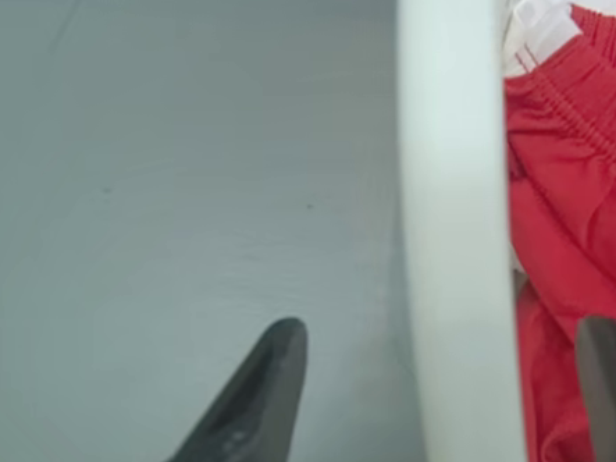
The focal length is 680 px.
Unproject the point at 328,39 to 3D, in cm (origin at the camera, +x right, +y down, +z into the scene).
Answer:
(0.9, -6.7, 25.4)

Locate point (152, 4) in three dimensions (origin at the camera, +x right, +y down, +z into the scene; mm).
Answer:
(-53, -79, 265)

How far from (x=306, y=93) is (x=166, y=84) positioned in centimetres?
4.9

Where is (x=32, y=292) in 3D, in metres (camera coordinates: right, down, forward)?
(-0.091, 0.022, 0.248)

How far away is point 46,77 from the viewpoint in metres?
0.263

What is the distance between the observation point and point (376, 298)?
23.5 cm

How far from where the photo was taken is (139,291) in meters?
0.244

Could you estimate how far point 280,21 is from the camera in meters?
0.258

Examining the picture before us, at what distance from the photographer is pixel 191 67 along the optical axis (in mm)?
259

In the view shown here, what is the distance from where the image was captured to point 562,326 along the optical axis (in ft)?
0.551

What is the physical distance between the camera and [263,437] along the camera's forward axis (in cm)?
8.9

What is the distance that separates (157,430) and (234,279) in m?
0.057

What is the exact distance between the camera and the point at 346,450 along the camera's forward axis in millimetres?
226

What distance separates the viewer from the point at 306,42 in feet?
0.837

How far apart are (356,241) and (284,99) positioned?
0.187 feet

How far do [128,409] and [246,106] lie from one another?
0.112m

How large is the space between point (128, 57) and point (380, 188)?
10.0 centimetres

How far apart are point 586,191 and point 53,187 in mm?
180
